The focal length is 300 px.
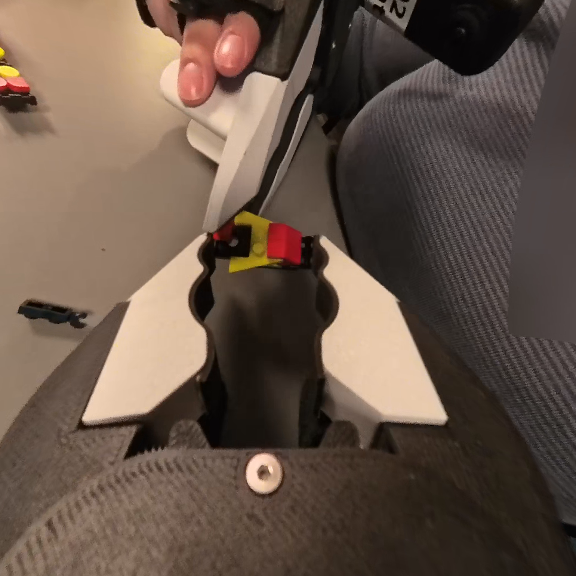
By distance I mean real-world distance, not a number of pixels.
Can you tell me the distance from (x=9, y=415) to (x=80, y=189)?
10.3cm

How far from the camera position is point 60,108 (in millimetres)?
153

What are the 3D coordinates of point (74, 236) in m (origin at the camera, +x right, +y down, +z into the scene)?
(-0.100, -0.025, 0.132)

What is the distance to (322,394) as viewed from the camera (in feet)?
0.252

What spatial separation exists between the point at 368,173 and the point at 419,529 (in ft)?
0.705

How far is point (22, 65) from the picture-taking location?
149mm

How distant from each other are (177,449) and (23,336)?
95 millimetres

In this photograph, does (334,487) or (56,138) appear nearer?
(334,487)

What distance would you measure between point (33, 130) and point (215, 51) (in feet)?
0.350

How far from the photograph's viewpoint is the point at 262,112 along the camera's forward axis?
11.0 centimetres

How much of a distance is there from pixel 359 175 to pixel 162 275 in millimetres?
180

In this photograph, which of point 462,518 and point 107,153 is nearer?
point 462,518

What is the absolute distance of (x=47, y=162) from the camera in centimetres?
13.8

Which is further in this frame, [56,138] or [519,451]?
[56,138]

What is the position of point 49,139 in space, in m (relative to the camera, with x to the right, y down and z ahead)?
(-0.124, -0.077, 0.142)

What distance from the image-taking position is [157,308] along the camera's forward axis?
0.288 feet

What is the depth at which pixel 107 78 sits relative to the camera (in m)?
0.180

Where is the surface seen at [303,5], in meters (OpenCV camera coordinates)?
(0.005, -0.101, 0.101)

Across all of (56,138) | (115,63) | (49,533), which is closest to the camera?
(49,533)

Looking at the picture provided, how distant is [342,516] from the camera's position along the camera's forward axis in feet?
0.159

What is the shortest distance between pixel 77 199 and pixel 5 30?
0.118 meters

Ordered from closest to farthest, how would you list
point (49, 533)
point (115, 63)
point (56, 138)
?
point (49, 533) → point (56, 138) → point (115, 63)

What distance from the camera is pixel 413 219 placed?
19.3 centimetres
